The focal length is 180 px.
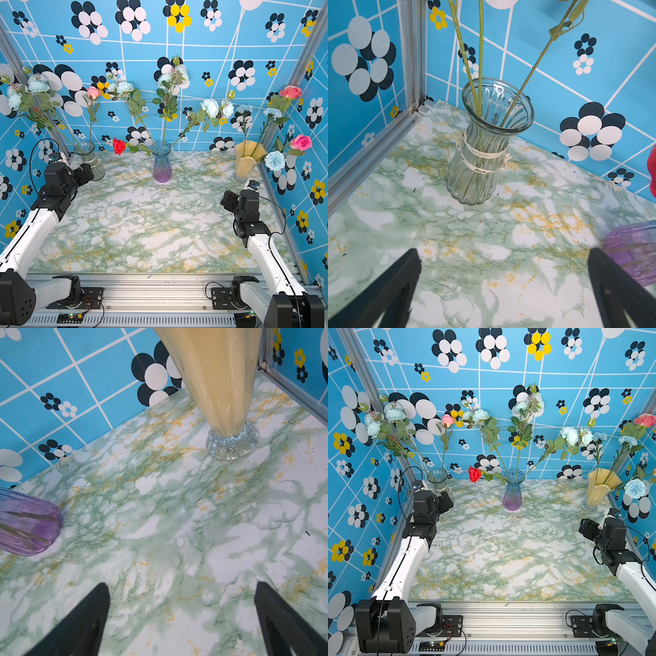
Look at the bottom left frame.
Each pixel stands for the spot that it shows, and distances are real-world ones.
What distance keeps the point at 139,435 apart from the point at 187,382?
237mm

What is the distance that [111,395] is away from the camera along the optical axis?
1.502 feet

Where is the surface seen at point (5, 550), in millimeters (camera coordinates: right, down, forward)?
(-280, 96, 350)

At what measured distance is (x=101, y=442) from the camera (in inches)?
19.63

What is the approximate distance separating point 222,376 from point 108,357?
0.311m

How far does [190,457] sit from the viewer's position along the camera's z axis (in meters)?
0.352

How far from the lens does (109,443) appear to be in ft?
1.576

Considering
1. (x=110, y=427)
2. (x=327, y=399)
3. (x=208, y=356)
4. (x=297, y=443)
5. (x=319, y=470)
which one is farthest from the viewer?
(x=110, y=427)

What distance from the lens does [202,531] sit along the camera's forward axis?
275 millimetres

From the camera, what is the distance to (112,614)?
0.271 m

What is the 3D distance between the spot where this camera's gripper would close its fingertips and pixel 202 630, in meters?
0.166

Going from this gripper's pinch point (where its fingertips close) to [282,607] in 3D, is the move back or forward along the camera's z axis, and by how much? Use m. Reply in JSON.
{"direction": "back", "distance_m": 0.025}

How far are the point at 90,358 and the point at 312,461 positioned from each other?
1.495 feet

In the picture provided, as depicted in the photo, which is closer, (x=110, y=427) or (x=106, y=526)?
(x=106, y=526)

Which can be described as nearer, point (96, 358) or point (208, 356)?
point (208, 356)

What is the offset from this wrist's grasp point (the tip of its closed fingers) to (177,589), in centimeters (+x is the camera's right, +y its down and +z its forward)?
(1.1, 7.6, 15.6)

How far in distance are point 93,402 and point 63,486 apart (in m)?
0.205

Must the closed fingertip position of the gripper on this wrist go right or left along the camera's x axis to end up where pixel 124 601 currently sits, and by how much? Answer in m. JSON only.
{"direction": "left", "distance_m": 0.063}

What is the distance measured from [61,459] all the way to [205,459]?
41.8 centimetres

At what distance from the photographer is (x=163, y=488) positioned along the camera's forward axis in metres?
0.342

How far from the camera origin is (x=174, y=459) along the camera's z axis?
365mm

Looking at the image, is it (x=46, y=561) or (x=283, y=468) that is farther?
(x=46, y=561)

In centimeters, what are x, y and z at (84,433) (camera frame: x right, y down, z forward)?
(-21.2, -14.9, 51.0)

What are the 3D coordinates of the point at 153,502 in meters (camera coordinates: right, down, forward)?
(-0.018, 0.016, 0.336)

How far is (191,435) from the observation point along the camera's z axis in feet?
1.242

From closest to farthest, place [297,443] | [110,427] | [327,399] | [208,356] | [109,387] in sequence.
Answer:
[208,356] < [297,443] < [327,399] < [109,387] < [110,427]

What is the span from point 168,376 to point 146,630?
48.6 cm
